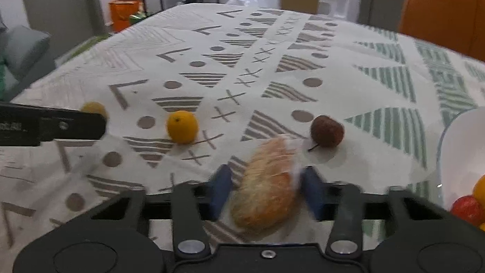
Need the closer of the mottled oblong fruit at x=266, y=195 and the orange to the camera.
the mottled oblong fruit
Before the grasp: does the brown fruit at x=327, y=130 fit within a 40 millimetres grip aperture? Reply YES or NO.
YES
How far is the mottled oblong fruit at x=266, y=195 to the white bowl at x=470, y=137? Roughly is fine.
165 millimetres
